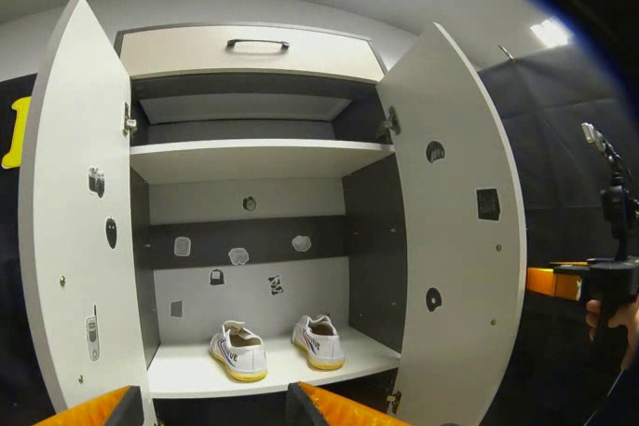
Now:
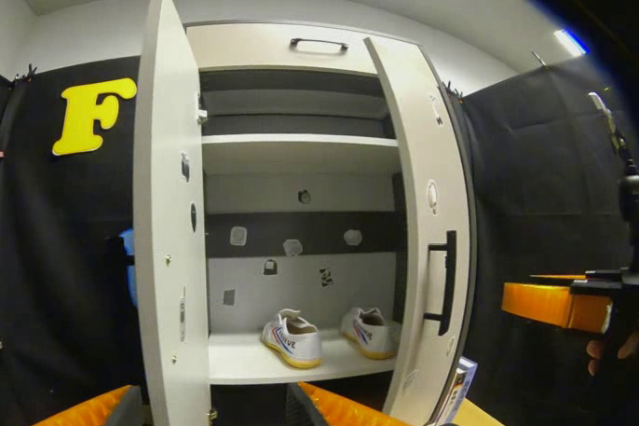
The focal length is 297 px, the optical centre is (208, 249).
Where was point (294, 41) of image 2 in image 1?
[232, 42]
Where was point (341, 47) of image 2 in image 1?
[281, 46]
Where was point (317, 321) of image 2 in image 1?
[265, 331]
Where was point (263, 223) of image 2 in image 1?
[208, 232]
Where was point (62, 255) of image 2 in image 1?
[13, 269]
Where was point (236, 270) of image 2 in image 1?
[182, 281]
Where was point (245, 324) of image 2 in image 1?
[194, 336]
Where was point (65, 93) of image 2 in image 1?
[15, 104]
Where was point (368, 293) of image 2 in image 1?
[320, 300]
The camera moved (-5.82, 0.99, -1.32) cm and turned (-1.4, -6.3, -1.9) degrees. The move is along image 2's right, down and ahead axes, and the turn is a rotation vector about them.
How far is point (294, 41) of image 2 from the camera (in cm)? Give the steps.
In image 1: (232, 42)
Lens distortion: too large to triangulate
Depth by eye ≈ 41.5 cm
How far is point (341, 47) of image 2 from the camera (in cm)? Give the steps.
In image 1: (281, 46)
Lens distortion: too large to triangulate
Depth by eye ≈ 40.7 cm
